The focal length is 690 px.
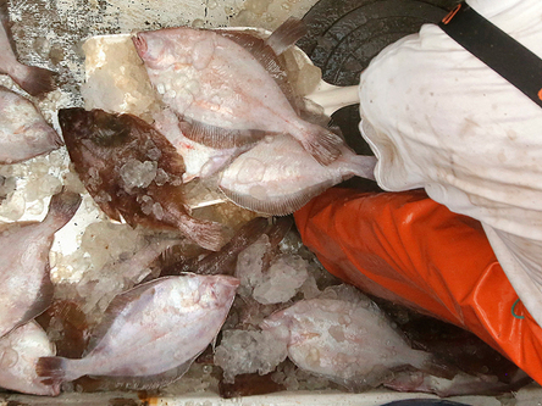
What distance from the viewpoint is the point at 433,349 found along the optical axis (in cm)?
285

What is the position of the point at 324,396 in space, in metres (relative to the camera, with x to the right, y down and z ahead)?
(0.20, 0.74, 2.68)

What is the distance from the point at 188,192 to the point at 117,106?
1.48 ft

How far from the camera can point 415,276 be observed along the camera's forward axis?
7.65ft

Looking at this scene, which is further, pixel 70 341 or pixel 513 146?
pixel 70 341

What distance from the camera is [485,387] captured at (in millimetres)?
2731

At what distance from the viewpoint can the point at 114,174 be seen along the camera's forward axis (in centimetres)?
272

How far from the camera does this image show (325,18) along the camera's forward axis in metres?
2.93

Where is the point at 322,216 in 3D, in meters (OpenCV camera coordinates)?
(0.20, 0.05, 2.70)

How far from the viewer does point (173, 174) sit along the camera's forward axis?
277cm

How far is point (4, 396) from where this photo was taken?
2735 millimetres

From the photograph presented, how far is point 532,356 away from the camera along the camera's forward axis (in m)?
2.03

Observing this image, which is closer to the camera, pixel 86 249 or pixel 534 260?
pixel 534 260

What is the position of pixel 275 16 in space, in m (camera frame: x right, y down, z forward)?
(0.02, -0.80, 2.93)

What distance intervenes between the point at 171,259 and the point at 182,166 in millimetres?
399

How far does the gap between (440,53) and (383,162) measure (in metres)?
0.51

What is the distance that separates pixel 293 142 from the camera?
264cm

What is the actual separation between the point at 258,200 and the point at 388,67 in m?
1.03

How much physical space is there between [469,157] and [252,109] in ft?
3.58

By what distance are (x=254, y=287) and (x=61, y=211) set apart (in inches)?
32.9

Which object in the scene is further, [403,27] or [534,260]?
[403,27]
